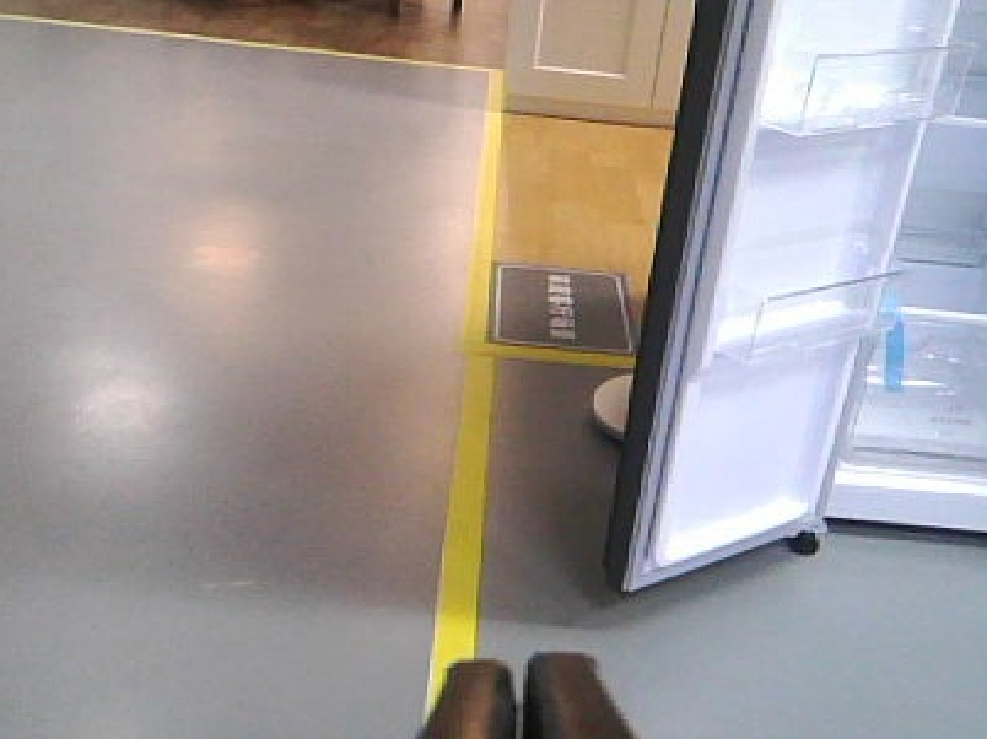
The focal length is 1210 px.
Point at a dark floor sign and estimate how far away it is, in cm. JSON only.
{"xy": [546, 305], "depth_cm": 256.1}
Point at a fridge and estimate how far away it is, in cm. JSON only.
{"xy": [850, 359], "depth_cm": 162.0}
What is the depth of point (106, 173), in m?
3.07
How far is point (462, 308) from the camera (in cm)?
250.5
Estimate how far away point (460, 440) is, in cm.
201.1
